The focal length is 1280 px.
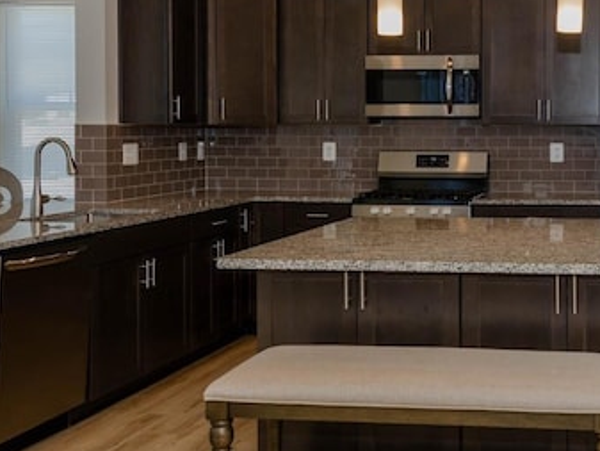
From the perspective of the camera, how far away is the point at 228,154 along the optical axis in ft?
28.2

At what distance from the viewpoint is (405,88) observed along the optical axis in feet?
25.9

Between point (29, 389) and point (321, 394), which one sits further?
point (29, 389)

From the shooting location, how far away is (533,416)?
3.33m

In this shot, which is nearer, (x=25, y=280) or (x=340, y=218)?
(x=25, y=280)

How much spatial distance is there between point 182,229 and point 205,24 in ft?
4.69

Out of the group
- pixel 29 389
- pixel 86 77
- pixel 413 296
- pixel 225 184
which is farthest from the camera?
pixel 225 184

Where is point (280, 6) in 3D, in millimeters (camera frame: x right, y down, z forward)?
(-120, -1359, 8013)

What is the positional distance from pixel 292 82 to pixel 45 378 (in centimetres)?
338

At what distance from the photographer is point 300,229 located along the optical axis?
8.03 m

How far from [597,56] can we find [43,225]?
146 inches

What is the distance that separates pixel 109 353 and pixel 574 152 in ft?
11.7

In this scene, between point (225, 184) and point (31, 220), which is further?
point (225, 184)

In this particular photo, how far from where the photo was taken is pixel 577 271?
3.93 m

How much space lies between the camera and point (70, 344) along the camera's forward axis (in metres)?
5.40

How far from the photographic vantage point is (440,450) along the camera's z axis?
425 cm

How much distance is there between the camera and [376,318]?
4.31 meters

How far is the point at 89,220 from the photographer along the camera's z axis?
6.05 meters

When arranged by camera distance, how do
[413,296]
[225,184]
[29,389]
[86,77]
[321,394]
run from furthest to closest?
1. [225,184]
2. [86,77]
3. [29,389]
4. [413,296]
5. [321,394]

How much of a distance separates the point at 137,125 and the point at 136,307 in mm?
1557

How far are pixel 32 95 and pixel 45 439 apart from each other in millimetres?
3636

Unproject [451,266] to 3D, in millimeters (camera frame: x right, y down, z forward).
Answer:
(471, 127, 3979)

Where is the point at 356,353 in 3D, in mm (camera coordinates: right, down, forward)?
(170, 382, 3814)
